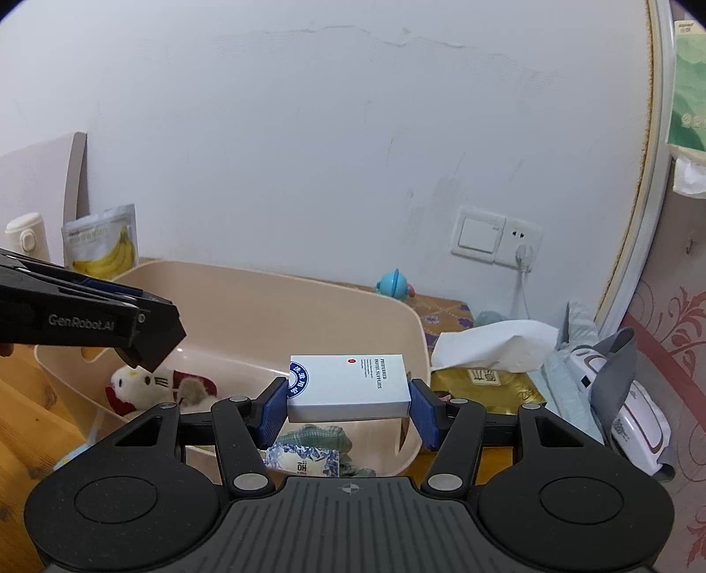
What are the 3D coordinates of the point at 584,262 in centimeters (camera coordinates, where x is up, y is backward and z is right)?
(10.1, -54.9, 48.5)

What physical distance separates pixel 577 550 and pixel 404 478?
1.48 inches

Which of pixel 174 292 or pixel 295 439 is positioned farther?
pixel 174 292

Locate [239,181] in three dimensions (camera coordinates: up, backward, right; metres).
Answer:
(0.228, -0.528, -0.194)

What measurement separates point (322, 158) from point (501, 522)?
21.59 inches

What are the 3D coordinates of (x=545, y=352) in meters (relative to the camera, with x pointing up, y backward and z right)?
(-0.041, -0.279, 0.190)

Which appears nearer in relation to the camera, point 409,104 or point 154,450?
point 154,450

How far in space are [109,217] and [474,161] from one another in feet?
1.913

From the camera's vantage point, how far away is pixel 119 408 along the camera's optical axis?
244 millimetres

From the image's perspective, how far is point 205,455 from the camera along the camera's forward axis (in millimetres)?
125

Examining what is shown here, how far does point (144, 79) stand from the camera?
1.389 ft

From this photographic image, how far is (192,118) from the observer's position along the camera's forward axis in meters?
0.470

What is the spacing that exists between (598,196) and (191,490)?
2.367 feet

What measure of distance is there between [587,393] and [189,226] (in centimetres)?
74.3

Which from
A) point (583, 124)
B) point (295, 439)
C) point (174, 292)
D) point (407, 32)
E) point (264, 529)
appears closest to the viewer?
point (264, 529)

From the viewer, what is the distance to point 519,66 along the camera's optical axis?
0.389 meters

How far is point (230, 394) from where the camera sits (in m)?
0.324

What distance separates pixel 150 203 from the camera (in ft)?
1.802

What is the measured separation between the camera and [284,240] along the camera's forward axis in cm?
57.8

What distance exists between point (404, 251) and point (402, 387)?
18.16 inches

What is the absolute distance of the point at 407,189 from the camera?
52.1cm

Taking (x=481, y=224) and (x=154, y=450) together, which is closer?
(x=154, y=450)

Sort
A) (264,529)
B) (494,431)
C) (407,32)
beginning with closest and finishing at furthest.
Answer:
(264,529), (494,431), (407,32)
